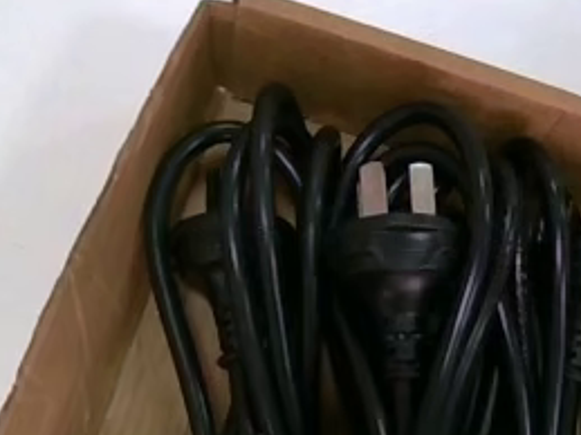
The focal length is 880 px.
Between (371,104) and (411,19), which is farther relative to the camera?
(411,19)

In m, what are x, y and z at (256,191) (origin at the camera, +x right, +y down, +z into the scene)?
(-0.009, -0.007, 0.241)

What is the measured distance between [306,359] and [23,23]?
0.153 meters

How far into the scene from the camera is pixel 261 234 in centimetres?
23.8

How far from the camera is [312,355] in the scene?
0.789 ft

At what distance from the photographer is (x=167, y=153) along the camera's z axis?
259mm

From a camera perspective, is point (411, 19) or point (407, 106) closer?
point (407, 106)

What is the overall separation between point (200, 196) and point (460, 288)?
8.7cm

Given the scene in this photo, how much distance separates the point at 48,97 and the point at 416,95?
0.396 ft

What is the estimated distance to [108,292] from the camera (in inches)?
9.66

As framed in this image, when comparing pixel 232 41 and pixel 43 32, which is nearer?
pixel 232 41

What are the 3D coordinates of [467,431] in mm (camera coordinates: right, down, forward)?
(51, 61, 244)

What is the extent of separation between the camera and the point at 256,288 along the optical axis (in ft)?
0.784

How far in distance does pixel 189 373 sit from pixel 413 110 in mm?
96

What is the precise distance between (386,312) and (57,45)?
0.152 m

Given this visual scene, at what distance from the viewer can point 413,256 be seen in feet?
0.727

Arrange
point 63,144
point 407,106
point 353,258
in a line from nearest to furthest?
point 353,258
point 407,106
point 63,144

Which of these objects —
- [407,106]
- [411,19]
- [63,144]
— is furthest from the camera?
[411,19]

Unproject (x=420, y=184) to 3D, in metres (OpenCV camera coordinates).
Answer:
(0.035, -0.009, 0.237)

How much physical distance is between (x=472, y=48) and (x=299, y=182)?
0.328 feet

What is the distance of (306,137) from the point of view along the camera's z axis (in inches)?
10.43

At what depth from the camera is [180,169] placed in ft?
0.850

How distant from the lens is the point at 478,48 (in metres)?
0.315
